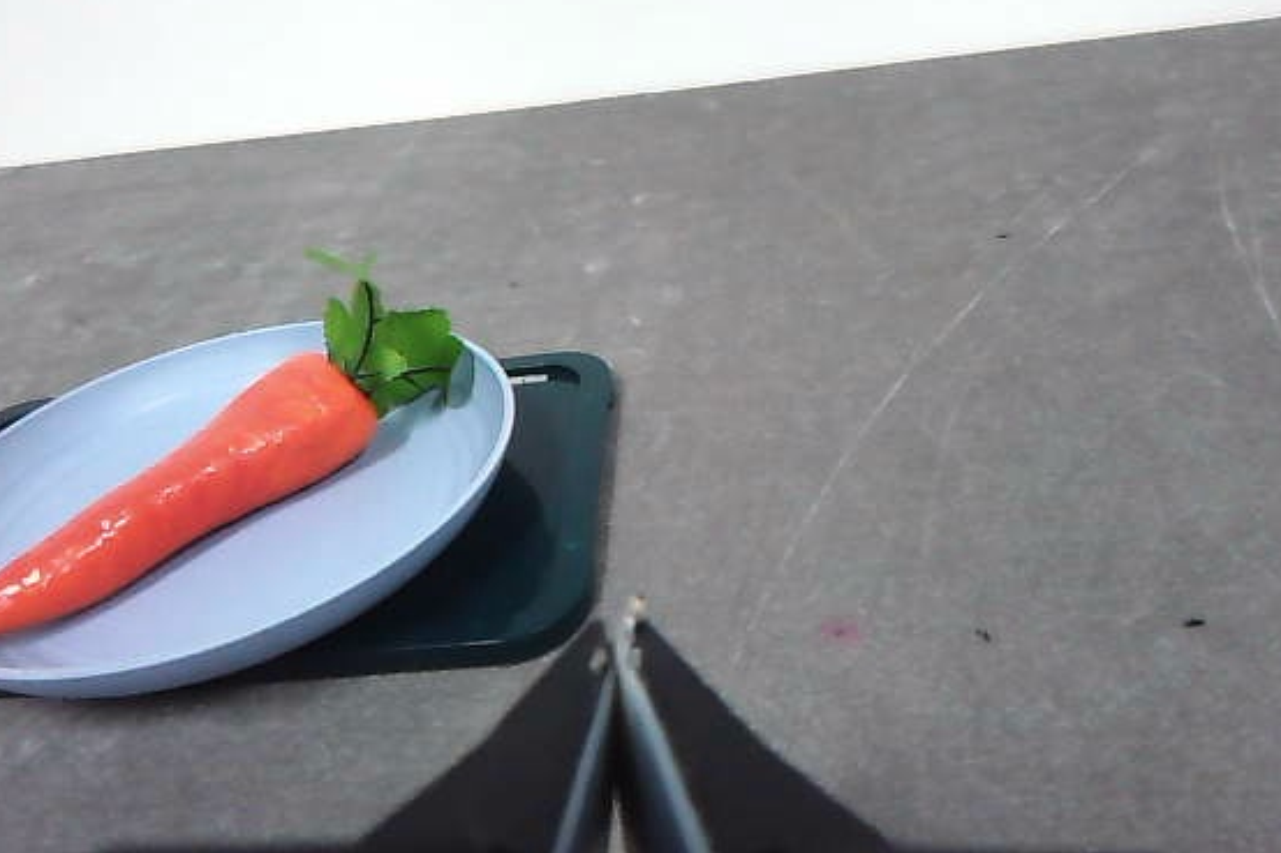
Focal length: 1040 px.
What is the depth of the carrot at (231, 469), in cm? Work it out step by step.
Physical span: about 16.4 cm
Endpoints: (24, 628), (439, 310)
Span in the image = sqrt((439 - 24)^2 + (628 - 310)^2) = 523 px
Distance from the camera = focal length * physical span / span in the image = 1040 * 16.4 / 523 = 32.6 cm
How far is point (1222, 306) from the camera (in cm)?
39.2
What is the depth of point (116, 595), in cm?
32.4
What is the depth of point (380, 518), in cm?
34.0
